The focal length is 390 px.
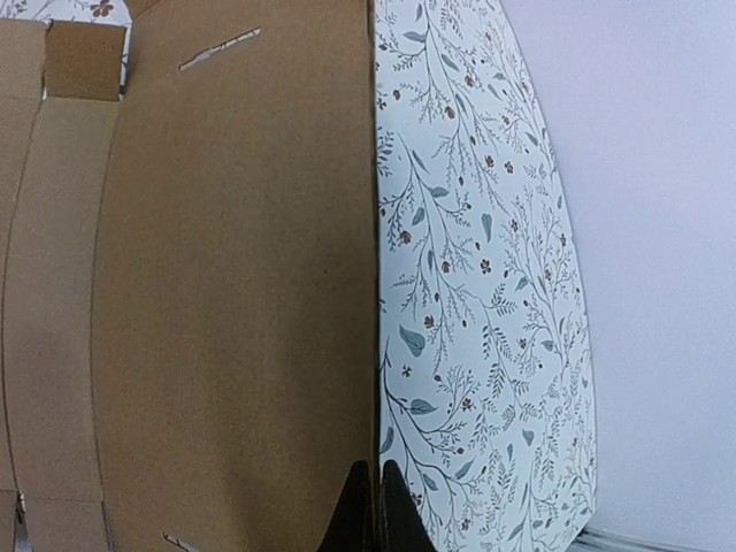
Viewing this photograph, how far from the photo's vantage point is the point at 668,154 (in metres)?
0.395

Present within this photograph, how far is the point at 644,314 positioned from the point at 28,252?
2.176ft

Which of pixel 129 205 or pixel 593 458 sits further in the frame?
pixel 593 458

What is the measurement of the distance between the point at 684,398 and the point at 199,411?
0.597 m

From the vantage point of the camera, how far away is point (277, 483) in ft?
0.421

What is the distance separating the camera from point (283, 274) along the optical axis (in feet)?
0.442

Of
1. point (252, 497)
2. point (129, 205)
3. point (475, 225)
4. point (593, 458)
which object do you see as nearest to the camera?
point (252, 497)

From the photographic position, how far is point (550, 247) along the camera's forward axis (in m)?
0.487

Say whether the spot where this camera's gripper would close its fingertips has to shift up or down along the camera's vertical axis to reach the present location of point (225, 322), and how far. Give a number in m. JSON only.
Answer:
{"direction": "up", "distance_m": 0.034}

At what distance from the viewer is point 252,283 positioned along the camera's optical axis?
141 millimetres

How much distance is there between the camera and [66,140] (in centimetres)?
18.8

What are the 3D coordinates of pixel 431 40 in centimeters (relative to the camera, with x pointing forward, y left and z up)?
(40.3, -7.3, 27.4)

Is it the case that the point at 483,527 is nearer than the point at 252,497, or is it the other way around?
the point at 252,497

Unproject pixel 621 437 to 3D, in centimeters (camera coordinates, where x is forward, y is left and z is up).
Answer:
(50.2, -40.3, -26.2)

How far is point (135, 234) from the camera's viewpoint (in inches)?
7.03

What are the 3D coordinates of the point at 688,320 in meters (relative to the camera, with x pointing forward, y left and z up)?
(0.407, -0.430, -0.062)

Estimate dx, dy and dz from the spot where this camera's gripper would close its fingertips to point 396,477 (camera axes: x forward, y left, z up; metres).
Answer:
(-0.012, -0.005, 0.006)

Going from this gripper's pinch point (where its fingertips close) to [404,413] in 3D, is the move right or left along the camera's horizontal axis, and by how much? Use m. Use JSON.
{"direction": "right", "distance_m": 0.028}

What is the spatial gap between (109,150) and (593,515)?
0.849 metres

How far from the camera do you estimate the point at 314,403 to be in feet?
0.406

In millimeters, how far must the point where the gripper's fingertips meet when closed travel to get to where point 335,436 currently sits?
27

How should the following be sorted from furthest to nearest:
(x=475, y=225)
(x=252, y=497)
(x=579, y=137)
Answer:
(x=579, y=137) → (x=475, y=225) → (x=252, y=497)

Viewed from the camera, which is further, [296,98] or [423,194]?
[423,194]

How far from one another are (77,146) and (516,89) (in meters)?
0.536

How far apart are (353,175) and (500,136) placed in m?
0.394

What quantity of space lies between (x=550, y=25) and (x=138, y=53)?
0.568m

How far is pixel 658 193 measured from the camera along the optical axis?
41.8 cm
